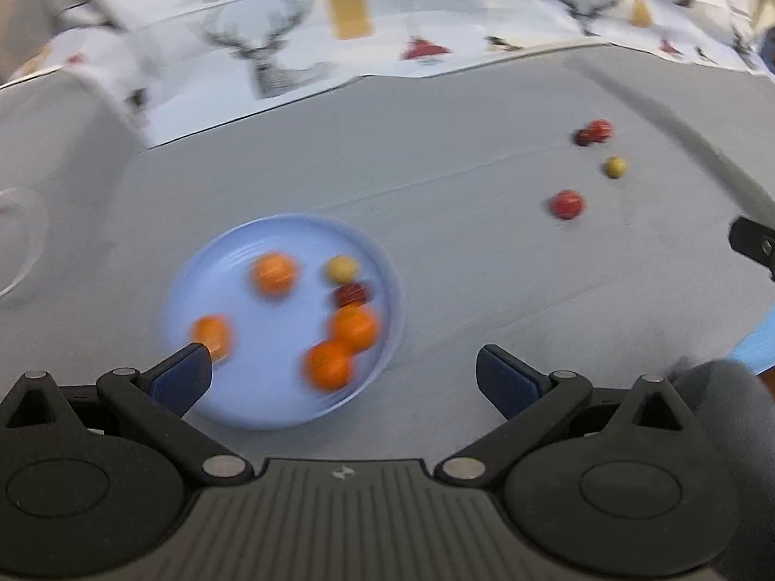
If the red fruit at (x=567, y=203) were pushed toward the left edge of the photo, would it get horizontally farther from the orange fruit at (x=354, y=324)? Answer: no
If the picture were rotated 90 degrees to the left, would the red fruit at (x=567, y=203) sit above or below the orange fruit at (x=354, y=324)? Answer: above
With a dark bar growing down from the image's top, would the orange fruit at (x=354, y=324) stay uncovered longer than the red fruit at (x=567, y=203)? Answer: yes
